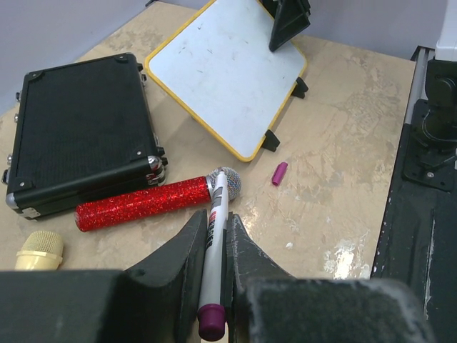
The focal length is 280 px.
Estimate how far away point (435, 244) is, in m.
0.368
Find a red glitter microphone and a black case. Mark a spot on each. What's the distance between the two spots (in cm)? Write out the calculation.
Red glitter microphone: at (132, 206), depth ≈ 37.7 cm
Black case: at (86, 143), depth ≈ 41.0 cm
Offset in the image plane ≈ 12.1 cm
Depth offset = 41.0 - 37.7 = 3.3 cm
Total distance = sqrt(offset in the image plane^2 + depth offset^2) = sqrt(12.1^2 + 3.3^2) = 12.5 cm
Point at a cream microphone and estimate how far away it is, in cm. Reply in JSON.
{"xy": [40, 254], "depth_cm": 33.2}
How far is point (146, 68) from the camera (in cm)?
37.2
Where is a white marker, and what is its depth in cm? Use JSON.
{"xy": [211, 311], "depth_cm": 8.9}
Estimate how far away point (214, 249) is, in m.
0.116
